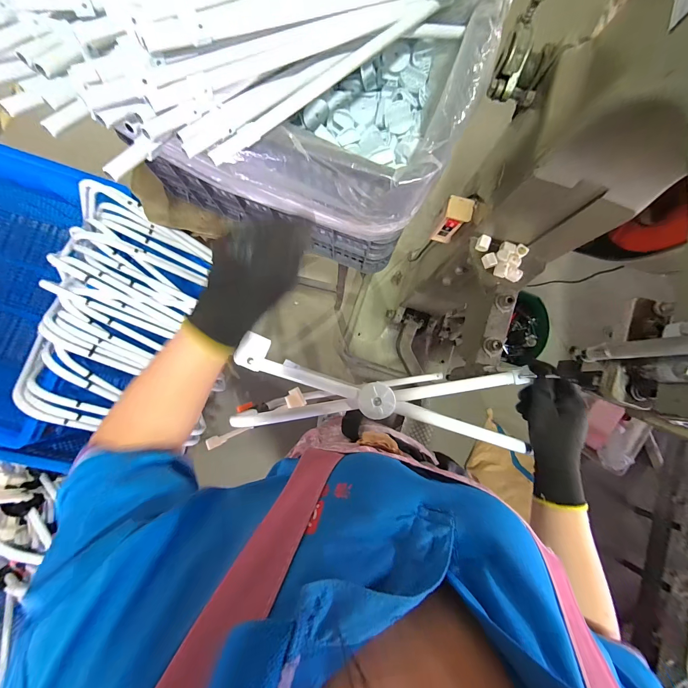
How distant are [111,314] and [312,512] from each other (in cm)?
81.5

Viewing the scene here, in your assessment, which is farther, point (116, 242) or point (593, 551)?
point (116, 242)

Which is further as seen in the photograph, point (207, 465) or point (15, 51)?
point (207, 465)

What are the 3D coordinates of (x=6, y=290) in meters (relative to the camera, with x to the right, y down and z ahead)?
(-1.520, -0.239, 1.425)

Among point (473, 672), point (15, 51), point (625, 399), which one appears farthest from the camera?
point (15, 51)

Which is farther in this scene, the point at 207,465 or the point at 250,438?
the point at 250,438

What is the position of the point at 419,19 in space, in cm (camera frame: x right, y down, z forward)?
(11.1, -47.5, 46.4)

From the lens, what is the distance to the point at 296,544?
20.7 cm

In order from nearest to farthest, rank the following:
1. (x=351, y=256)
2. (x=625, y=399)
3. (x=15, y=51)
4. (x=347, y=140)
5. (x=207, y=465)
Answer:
(x=625, y=399)
(x=15, y=51)
(x=347, y=140)
(x=351, y=256)
(x=207, y=465)

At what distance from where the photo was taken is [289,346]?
148.6cm

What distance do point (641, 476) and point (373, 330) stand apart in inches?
52.82

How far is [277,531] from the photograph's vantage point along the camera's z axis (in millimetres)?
214

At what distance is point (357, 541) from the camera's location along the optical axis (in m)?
0.203

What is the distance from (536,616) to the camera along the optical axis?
7.90 inches

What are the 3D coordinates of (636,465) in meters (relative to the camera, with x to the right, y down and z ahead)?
(1.282, 0.530, 1.386)

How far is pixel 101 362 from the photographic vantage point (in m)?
0.797

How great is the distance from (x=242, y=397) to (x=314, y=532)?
4.328ft

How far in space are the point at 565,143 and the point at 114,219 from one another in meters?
0.956

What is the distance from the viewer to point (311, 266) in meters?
1.533

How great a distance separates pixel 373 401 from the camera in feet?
1.325

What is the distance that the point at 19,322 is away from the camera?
1.417 meters

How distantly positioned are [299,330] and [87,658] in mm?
1364
